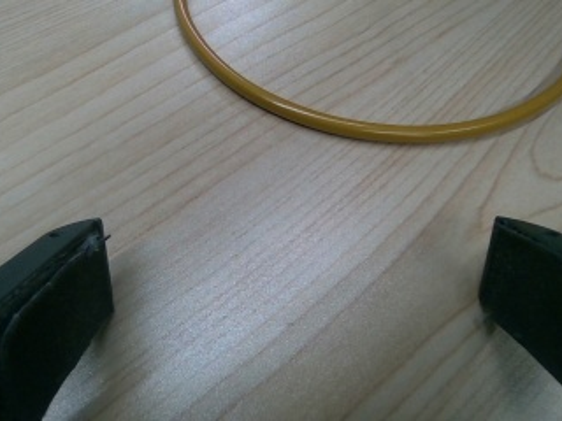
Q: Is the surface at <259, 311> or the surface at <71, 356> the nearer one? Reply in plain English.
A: The surface at <71, 356>, it seems.
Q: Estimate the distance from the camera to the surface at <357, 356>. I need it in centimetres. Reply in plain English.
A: It's 9.6 cm away.
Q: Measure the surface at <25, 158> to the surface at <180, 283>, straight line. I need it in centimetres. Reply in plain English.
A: Somewhere around 6.7 cm.
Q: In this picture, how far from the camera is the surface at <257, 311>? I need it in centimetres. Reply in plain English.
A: I'd estimate 10.0 cm.
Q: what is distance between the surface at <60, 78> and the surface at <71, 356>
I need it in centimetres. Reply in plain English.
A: Best guess: 10.4 cm.
